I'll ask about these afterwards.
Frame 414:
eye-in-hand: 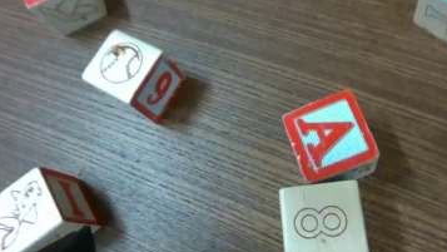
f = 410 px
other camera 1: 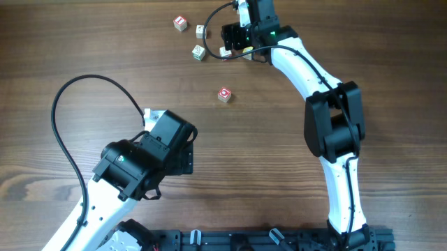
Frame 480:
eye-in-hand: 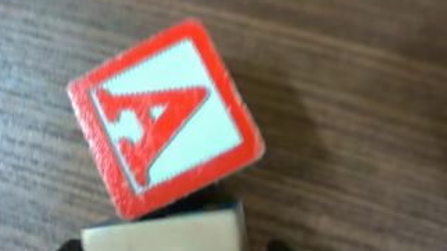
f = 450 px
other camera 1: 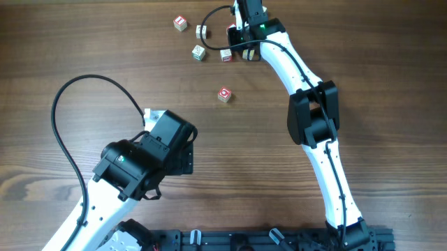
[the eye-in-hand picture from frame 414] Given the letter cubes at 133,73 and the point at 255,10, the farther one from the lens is the point at 255,10.
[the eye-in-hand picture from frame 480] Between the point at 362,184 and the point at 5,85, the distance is 9.5 centimeters.
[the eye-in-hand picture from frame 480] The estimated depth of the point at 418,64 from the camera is 11.2 centimeters.
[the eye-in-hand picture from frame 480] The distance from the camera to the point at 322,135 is 11.2 centimeters.
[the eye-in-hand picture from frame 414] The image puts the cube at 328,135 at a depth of 15.1 centimeters.
